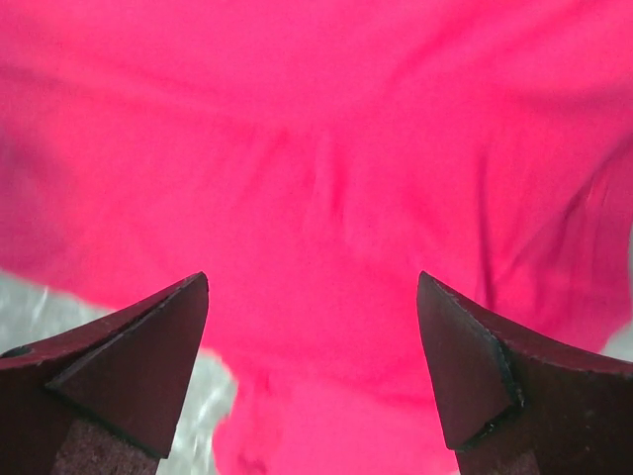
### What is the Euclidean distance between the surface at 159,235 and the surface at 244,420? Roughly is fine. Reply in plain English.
About 7 inches, straight-line.

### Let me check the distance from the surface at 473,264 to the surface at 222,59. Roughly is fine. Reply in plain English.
Straight line: 9 inches.

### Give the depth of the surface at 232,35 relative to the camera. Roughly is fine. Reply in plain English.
Maybe 11 inches.

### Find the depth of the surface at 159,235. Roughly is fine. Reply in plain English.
Somewhere near 13 inches.

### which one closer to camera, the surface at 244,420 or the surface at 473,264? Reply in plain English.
Pretty sure it's the surface at 473,264.

